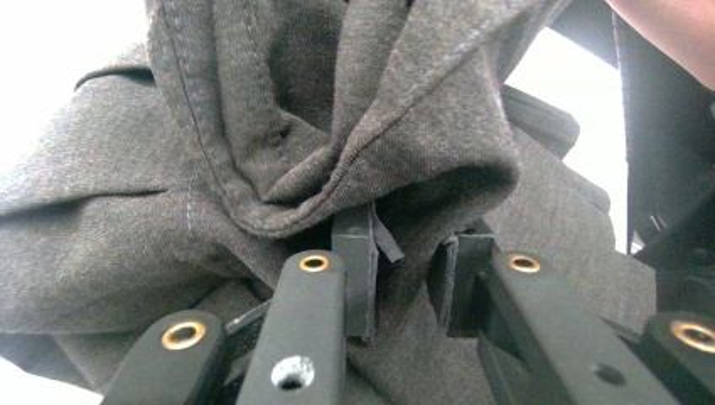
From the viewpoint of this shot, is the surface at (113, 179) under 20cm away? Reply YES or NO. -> YES
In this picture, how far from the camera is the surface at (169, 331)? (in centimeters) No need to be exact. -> Looks like 6cm.
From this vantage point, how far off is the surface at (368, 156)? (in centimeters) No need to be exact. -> The depth is 8cm.
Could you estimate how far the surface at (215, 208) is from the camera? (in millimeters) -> About 99mm from the camera.
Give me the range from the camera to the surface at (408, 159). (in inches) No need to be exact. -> 3in from the camera.
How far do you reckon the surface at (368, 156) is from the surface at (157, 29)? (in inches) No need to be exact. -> My estimate is 2in.
